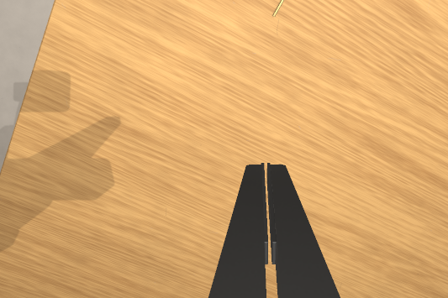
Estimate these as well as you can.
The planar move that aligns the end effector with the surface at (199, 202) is 7 cm to the left and 24 cm down.
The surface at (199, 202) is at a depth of 48 cm.
